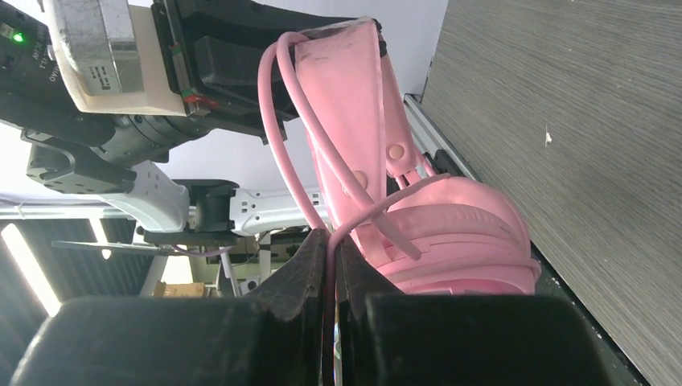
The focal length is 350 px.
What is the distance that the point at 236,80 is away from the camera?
0.578 feet

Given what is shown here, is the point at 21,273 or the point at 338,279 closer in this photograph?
the point at 338,279

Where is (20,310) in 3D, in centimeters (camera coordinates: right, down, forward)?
(-228.4, 81.9, 248.7)

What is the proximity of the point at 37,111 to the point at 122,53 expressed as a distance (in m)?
0.12

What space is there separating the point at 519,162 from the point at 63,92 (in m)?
0.41

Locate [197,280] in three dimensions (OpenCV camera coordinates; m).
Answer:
(-1.684, 1.002, 4.191)

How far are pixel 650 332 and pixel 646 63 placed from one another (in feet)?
0.65

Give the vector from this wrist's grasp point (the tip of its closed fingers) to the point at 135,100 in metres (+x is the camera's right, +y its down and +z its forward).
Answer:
(-0.087, -0.062, 0.006)

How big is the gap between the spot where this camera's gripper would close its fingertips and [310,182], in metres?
0.67

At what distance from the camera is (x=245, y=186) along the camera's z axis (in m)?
0.79

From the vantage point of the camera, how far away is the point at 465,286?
0.559 feet

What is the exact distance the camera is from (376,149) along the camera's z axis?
0.17m

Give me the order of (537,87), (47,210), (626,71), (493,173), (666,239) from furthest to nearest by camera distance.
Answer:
(47,210)
(493,173)
(537,87)
(626,71)
(666,239)

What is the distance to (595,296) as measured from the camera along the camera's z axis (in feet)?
0.97

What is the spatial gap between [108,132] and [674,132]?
390 millimetres

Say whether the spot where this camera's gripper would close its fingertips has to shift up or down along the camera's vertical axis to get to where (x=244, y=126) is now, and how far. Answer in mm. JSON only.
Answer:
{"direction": "up", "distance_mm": 63}

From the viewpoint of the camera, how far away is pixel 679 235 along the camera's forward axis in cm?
23.6

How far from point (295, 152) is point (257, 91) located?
573mm

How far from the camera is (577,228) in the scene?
0.32 metres

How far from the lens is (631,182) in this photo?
268 millimetres

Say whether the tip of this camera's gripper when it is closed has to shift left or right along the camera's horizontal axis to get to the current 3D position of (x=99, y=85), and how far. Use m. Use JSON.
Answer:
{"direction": "left", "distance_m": 0.094}

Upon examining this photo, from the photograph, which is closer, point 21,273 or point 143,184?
point 143,184

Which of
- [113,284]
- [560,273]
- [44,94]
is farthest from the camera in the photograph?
[113,284]

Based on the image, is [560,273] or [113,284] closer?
[560,273]

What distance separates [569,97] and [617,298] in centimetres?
18.3

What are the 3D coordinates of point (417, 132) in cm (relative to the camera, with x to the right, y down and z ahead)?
(15.5, -12.6, 67.2)

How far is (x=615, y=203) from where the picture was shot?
28.0cm
